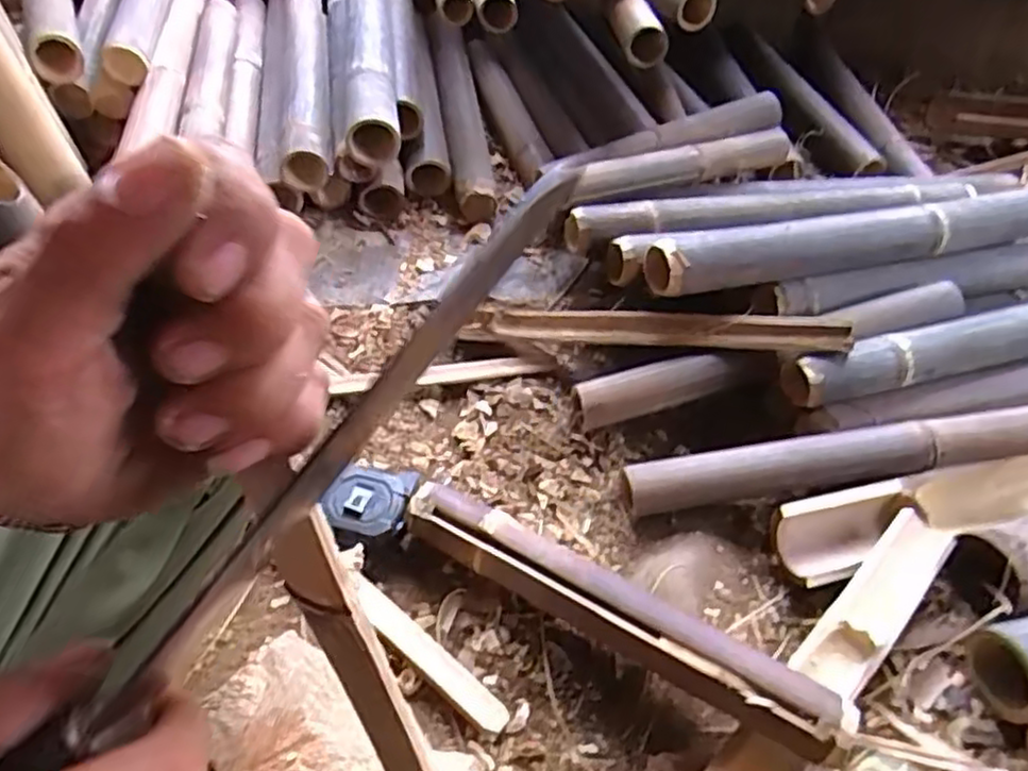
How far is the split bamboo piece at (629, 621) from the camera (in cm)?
60.3
